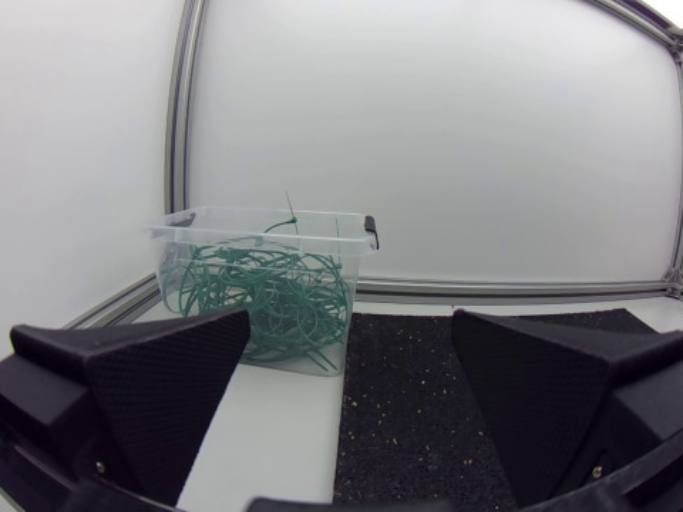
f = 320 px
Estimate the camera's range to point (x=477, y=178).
approx. 0.584 m
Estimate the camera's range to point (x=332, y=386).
approx. 0.356 m
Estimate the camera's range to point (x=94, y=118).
approx. 0.346 m
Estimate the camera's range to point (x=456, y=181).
approx. 0.589 m
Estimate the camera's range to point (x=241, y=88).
approx. 0.564 m
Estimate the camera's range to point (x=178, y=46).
approx. 0.499 m
